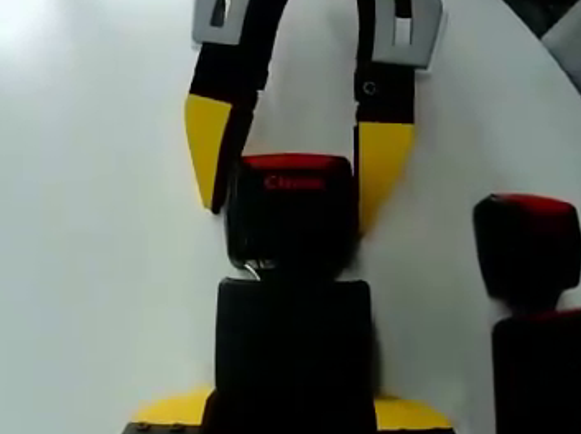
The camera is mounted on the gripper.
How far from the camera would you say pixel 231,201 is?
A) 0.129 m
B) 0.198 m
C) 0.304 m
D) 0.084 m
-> A) 0.129 m
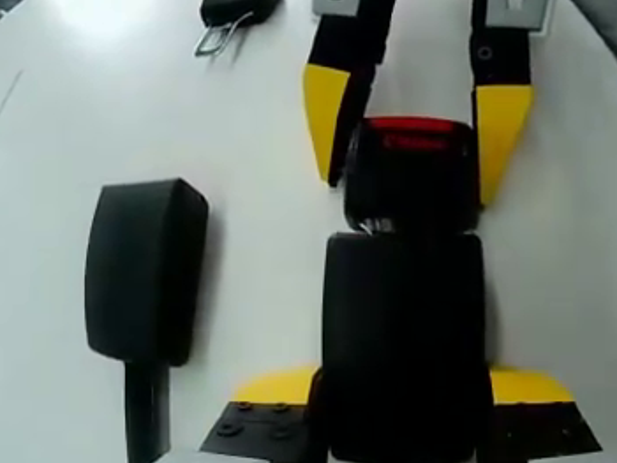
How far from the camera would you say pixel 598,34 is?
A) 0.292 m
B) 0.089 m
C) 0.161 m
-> C) 0.161 m
